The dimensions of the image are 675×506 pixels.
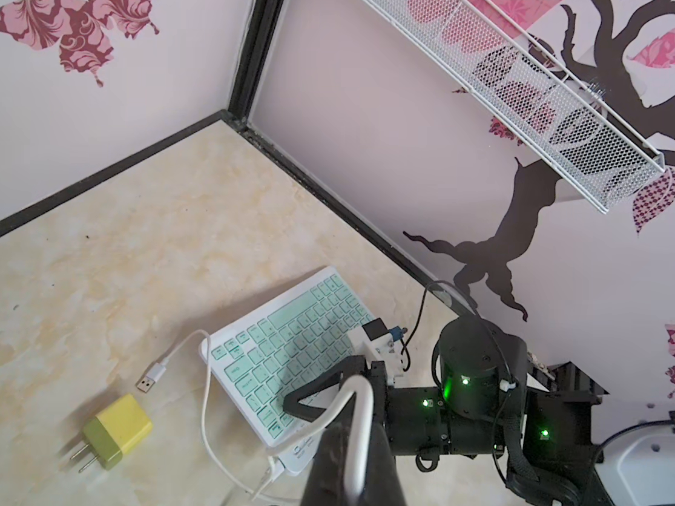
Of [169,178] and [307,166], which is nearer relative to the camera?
[169,178]

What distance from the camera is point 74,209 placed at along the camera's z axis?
0.498 metres

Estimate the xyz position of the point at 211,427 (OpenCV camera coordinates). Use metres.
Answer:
(-0.130, 0.167, 0.436)

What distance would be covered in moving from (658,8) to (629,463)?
16.60 inches

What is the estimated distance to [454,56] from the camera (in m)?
0.527

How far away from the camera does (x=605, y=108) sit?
47.7 centimetres

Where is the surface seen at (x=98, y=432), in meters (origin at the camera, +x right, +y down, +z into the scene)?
(-0.210, 0.146, 0.373)

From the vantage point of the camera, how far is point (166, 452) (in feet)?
1.341

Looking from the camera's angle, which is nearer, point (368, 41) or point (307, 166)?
point (368, 41)

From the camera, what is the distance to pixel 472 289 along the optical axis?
0.735 m

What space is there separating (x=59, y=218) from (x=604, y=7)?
664 millimetres

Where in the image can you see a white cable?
[204, 414]

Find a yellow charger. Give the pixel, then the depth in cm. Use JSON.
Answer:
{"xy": [118, 431], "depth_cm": 37.8}

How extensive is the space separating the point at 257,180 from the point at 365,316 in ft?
0.886

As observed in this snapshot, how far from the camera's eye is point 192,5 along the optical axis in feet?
1.688

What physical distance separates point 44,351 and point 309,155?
0.496 meters

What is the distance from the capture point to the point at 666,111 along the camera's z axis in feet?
1.488

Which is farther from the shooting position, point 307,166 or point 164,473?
point 307,166

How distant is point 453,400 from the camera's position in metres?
0.359
